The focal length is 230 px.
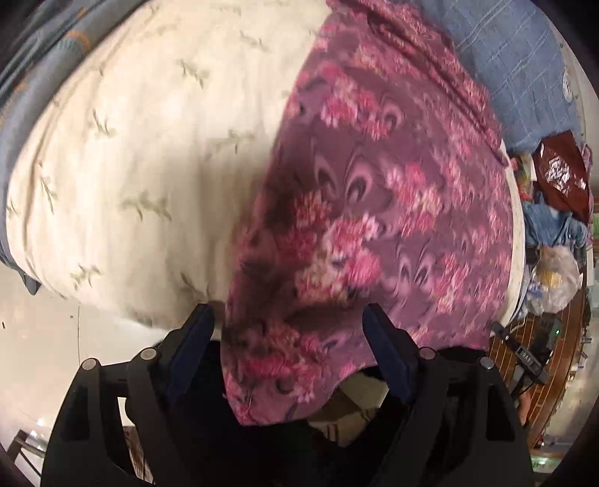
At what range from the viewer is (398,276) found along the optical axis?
0.160m

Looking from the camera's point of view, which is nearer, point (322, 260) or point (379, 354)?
point (379, 354)

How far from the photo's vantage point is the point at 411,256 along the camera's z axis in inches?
6.42

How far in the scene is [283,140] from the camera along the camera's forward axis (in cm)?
12.3

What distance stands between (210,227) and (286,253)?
4.4cm

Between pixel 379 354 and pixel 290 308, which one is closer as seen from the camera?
pixel 379 354

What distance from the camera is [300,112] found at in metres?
0.124

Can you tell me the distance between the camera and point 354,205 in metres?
0.139

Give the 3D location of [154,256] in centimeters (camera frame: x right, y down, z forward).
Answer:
(-7.3, 0.4, 10.8)

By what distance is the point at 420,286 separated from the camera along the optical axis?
0.171 meters

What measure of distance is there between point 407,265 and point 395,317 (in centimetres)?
4.4

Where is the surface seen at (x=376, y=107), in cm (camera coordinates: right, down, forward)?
(6.3, -10.3, 13.9)

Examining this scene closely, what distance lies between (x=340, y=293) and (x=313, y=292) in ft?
0.063

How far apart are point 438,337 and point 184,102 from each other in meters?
0.295

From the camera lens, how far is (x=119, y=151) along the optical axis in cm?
9.0

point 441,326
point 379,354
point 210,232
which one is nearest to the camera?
point 379,354

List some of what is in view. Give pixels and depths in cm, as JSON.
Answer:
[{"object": "thin purple floral cloth", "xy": [374, 209], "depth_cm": 14.5}]

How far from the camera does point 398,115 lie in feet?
0.478
